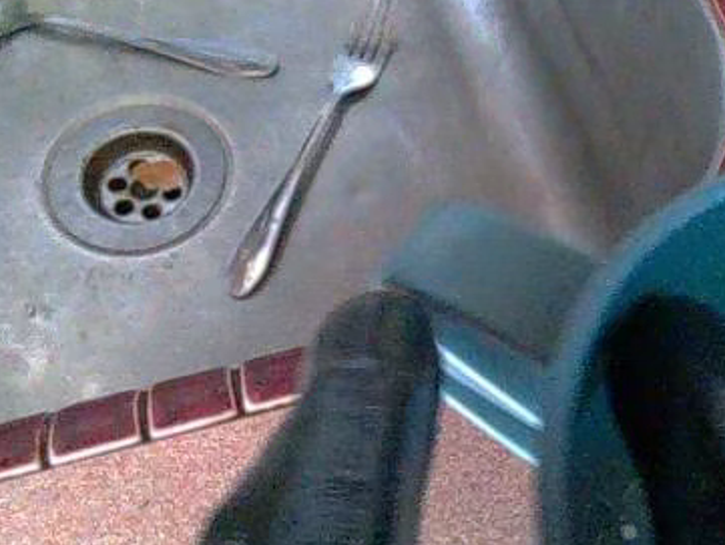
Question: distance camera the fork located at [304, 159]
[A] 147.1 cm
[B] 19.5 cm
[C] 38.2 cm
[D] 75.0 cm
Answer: [C]

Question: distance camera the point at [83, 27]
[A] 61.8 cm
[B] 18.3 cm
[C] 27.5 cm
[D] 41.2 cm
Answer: [D]

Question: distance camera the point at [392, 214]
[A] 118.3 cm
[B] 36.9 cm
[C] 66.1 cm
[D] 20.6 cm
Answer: [B]

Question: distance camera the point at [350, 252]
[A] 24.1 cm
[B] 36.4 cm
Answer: [B]

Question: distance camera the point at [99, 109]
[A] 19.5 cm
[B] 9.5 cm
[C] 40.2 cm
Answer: [C]

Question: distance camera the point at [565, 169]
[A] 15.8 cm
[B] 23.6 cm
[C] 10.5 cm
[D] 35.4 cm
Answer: [D]

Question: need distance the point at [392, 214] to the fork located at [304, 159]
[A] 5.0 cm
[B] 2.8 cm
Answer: [A]

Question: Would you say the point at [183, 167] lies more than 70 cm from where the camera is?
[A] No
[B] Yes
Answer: [A]

